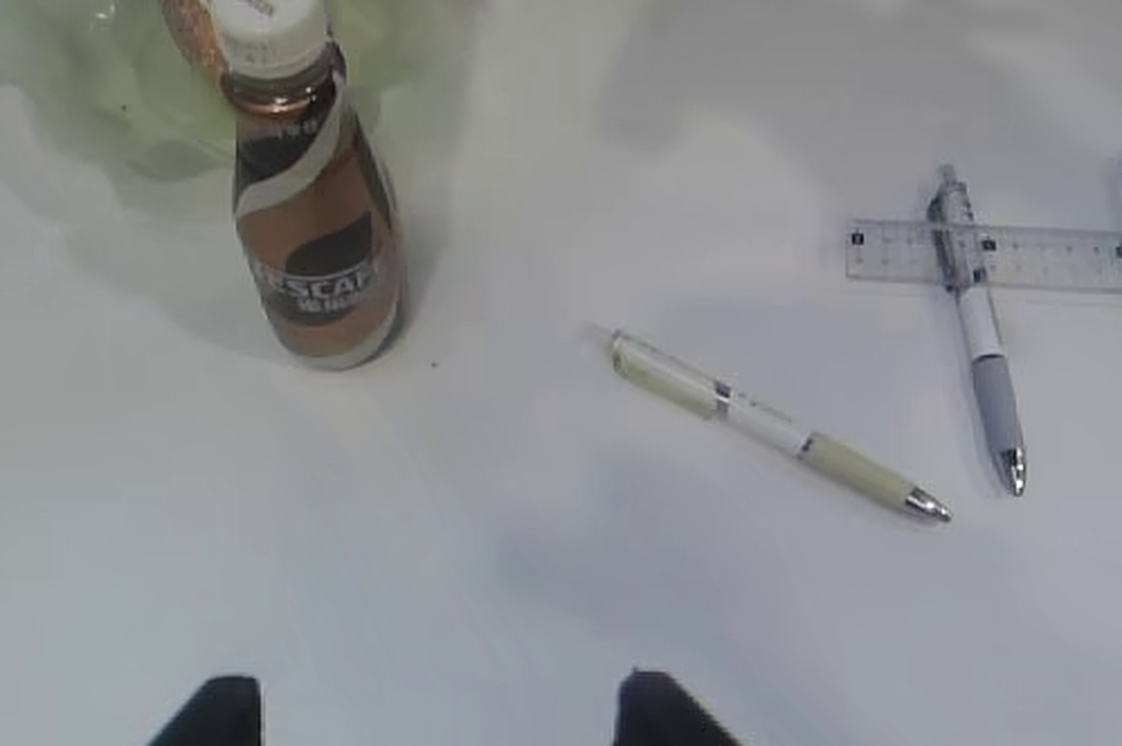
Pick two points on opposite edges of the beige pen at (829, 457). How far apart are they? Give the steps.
Actual size ≈ 13.7 cm
Edge pixels: (606, 346), (950, 518)
Apparent size = √((950 − 606)² + (518 − 346)²) = 385 px
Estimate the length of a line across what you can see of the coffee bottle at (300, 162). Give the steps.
Actual size ≈ 4.5 cm
Edge pixels: (235, 185), (367, 139)
Apparent size = √((367 − 235)² + (185 − 139)²) = 140 px
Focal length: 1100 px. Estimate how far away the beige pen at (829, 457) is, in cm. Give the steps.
Distance from the camera = focal length × actual size / apparent size = 1100 × 13.7 / 385 = 39.1 cm
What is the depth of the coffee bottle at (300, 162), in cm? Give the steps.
Distance from the camera = focal length × actual size / apparent size = 1100 × 4.5 / 140 = 35.4 cm
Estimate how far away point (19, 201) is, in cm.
49.6
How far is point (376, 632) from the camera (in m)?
0.398
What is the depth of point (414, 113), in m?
0.502
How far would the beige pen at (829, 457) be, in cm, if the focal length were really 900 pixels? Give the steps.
Distance from the camera = focal length × actual size / apparent size = 900 × 13.7 / 385 = 32.0 cm
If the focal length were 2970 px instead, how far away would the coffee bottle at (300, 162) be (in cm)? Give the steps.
Distance from the camera = focal length × actual size / apparent size = 2970 × 4.5 / 140 = 95.5 cm
